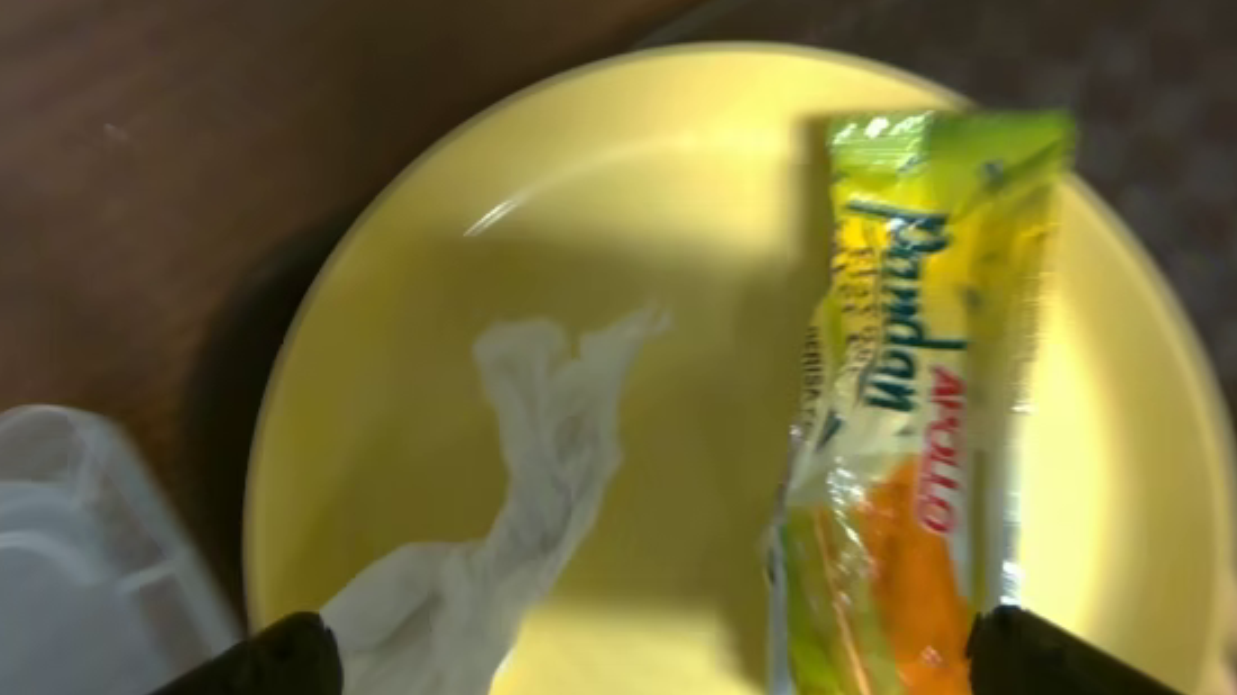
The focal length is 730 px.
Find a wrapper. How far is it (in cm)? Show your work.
Location: (912, 455)
Edges: (793, 436), (1012, 460)
Size in pixels = sqrt((1012 - 793)^2 + (460 - 436)^2) = 220 px
True size ≈ 4.0 cm
Depth = focal length * true size / size in pixels = 730 * 4.0 / 220 = 13.3 cm
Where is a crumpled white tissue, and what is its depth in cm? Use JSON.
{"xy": [486, 556], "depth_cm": 14.2}
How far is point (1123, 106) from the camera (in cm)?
16.1
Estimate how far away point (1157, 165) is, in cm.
15.9
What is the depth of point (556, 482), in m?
0.148
